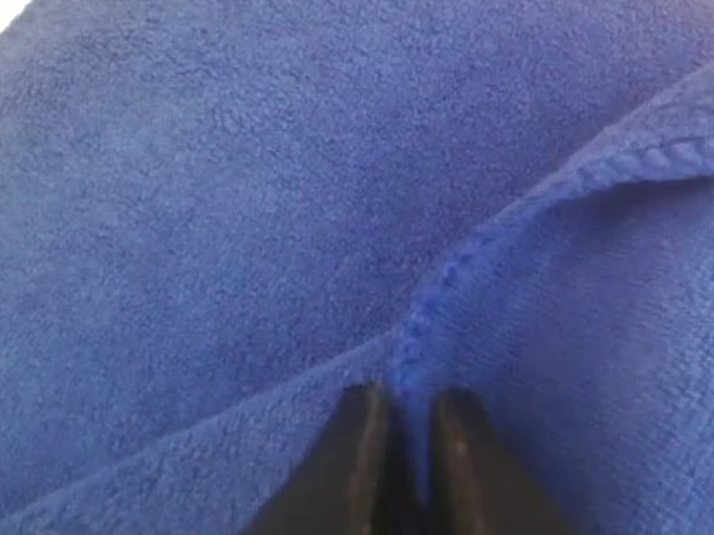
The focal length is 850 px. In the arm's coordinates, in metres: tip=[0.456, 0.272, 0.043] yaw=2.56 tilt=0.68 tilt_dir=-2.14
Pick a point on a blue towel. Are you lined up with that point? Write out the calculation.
Blue towel: pixel (358, 115)
Spot straight below the gripper: (402, 465)
Error right in the picture ~ -0.010 m
Error up in the picture ~ 0.066 m
Picture right, in the arm's axes = (cos(yaw), sin(yaw)) = (cos(2.56), sin(2.56)) = (-0.836, 0.549)
Picture up, in the arm's axes = (-sin(yaw), cos(yaw)) = (-0.549, -0.836)
Move = error right * picture right + error up * picture up = -0.010 * (-0.836, 0.549) + 0.066 * (-0.549, -0.836) = (-0.028, -0.061) m
New position = tip + move = (0.456, 0.272) + (-0.028, -0.061) = (0.428, 0.211) m
Length of the move = sqrt((-0.028)**2 + (-0.061)**2) = 0.067 m
Lined up (within 0.02 m)? 0.067 >= 0.02, so no
